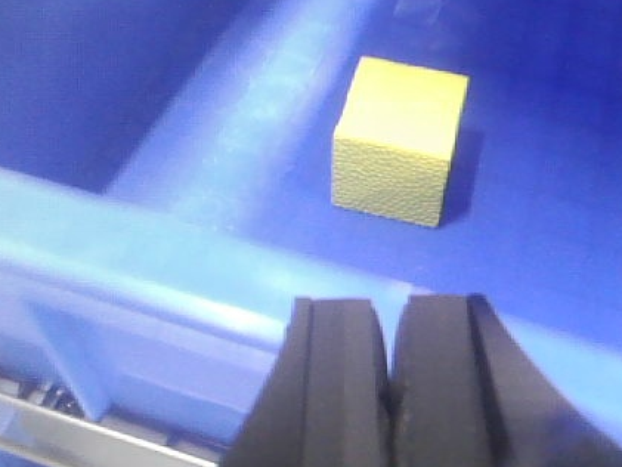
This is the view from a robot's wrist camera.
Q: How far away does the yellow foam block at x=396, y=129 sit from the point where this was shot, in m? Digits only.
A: 0.37
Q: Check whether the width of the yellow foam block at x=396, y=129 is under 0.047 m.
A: no
